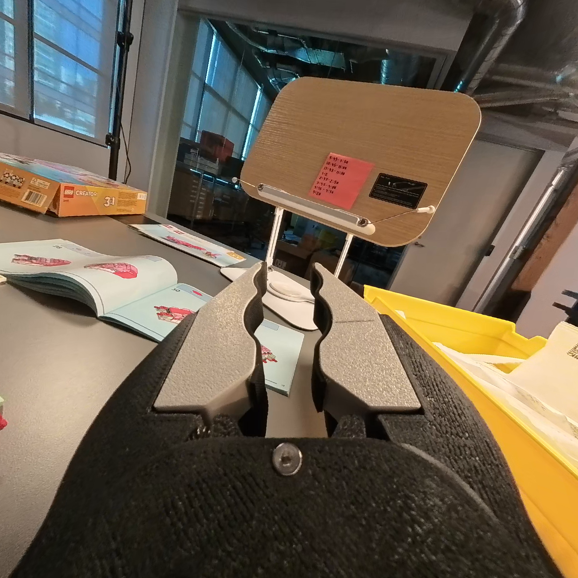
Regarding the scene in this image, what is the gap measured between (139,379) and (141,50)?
420.7 cm

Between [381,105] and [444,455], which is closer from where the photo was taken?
[444,455]

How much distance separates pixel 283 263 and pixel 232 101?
11.245 ft

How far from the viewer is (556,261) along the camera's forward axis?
8.037 ft

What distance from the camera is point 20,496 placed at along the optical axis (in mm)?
112

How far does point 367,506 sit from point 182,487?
0.111ft

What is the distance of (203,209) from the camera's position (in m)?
3.94

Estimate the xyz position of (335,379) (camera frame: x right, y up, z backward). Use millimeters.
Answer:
(13, -26, -70)

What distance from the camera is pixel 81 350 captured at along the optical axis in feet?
0.65

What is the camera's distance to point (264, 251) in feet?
13.25

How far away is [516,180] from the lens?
121.78 inches

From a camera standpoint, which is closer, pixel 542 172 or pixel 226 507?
pixel 226 507

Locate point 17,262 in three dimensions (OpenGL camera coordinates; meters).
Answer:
(-0.303, 0.030, -0.276)

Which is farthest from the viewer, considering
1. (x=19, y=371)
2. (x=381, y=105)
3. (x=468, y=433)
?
(x=381, y=105)

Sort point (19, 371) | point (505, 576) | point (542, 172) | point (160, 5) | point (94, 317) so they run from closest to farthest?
1. point (505, 576)
2. point (19, 371)
3. point (94, 317)
4. point (160, 5)
5. point (542, 172)

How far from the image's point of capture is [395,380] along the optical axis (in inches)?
2.76

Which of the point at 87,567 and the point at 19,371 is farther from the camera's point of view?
the point at 19,371

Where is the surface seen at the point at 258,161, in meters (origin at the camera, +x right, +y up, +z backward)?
(-0.057, 0.236, -0.456)

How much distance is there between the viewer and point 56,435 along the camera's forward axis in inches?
5.45

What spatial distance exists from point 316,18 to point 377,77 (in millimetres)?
1516

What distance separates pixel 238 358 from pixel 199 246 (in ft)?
1.73

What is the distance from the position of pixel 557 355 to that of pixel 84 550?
0.886 ft

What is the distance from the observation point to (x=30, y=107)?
2.26m
